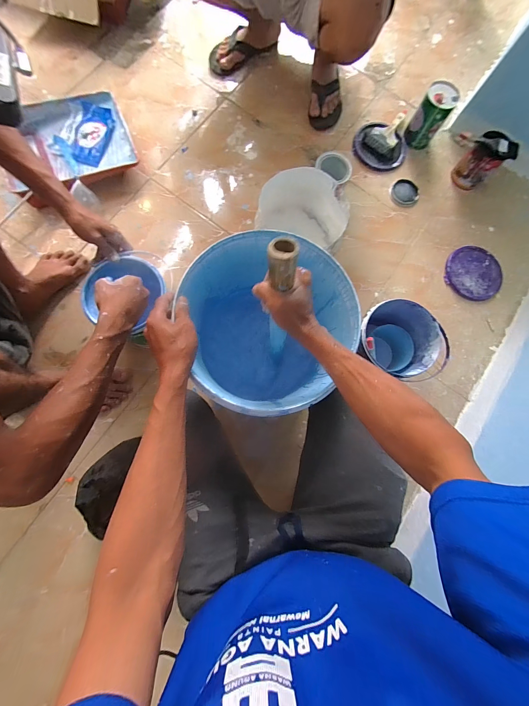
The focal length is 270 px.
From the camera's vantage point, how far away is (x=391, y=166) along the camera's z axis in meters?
0.916

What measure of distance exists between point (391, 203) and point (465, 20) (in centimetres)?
86.2

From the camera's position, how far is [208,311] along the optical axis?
0.655 meters

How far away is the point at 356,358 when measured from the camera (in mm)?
368

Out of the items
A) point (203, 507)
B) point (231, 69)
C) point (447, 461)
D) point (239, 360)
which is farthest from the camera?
point (231, 69)

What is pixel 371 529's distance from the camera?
0.435 m

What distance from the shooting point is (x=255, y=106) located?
0.919 metres

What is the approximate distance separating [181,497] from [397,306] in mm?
608

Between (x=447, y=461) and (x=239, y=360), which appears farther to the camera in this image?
(x=239, y=360)

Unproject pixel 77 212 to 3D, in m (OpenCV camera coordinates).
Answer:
(-0.380, -0.285, 0.545)

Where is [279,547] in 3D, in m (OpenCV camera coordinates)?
(0.023, 0.308, 0.425)

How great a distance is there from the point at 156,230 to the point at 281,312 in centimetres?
65.2

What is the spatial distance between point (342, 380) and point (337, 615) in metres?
0.243

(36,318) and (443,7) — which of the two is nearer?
(36,318)

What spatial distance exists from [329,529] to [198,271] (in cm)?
48.3

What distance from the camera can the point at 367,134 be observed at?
904mm

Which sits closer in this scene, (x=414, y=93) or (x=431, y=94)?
(x=431, y=94)

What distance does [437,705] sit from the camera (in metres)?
0.155

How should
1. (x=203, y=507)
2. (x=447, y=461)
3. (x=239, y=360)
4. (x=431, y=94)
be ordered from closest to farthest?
(x=447, y=461)
(x=203, y=507)
(x=239, y=360)
(x=431, y=94)

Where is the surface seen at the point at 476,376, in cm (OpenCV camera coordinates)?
(64.4, 7.2, 81.5)

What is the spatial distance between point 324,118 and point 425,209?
0.463m

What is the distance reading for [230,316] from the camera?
2.226ft

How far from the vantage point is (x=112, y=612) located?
24.2cm
